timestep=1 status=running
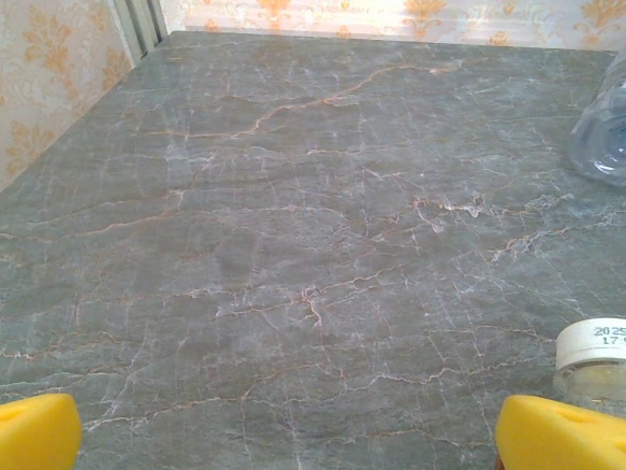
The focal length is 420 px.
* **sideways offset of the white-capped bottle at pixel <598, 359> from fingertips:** 3.8 inches to the right.
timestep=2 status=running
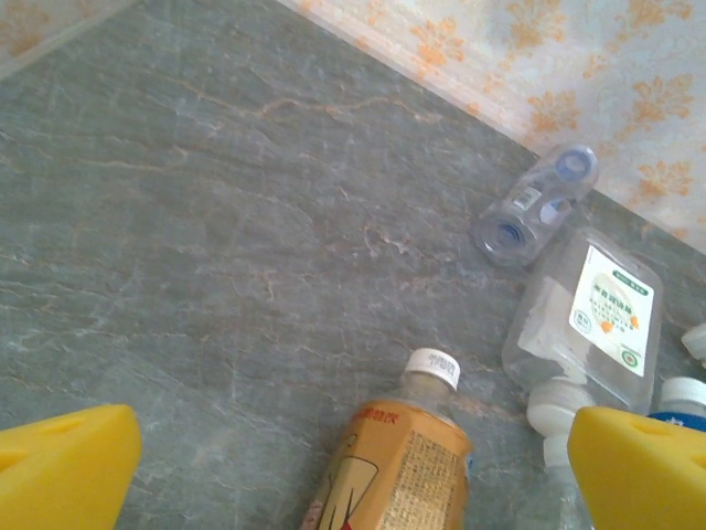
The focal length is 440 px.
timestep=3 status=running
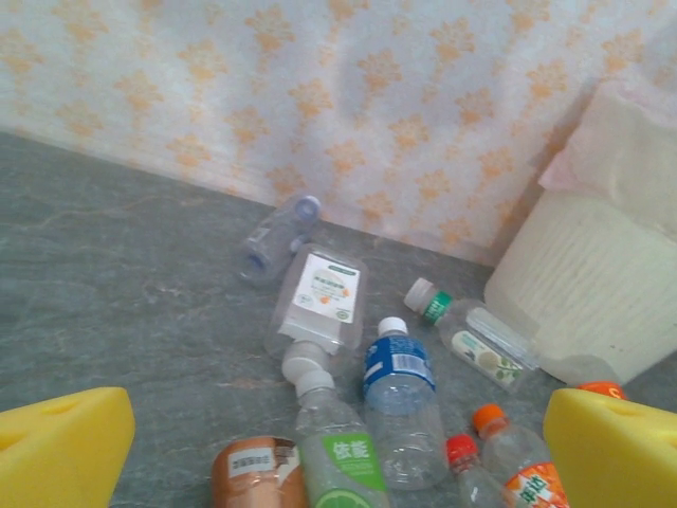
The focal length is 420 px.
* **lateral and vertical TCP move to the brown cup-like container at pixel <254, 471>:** 2.0 inches to the left, 6.2 inches down.
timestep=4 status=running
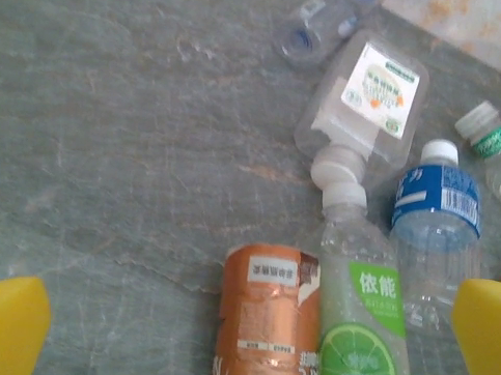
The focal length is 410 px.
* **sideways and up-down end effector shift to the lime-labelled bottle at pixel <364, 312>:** 2.7 inches to the right, 4.7 inches down.
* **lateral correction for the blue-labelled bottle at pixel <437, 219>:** Right.
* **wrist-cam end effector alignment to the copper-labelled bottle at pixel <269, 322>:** 0.4 inches to the right, 4.1 inches down.
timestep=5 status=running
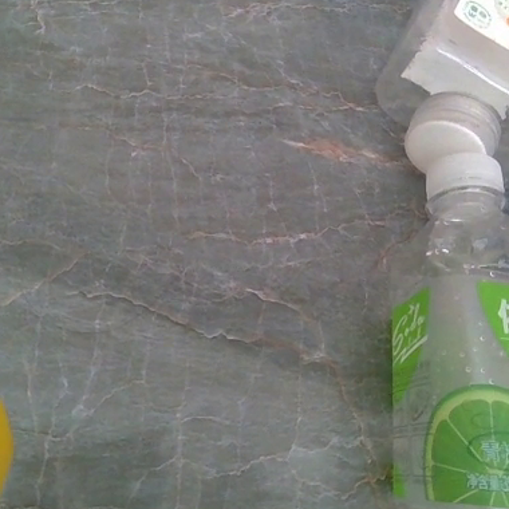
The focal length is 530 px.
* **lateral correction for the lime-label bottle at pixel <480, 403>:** Right.
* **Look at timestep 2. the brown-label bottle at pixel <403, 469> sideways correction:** 0.9 inches to the right.
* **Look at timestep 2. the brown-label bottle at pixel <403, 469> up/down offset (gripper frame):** 3.5 inches down.
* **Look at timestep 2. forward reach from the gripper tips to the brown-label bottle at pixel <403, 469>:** 2.4 inches.
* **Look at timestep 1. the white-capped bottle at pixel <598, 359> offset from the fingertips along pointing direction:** 1.4 inches.
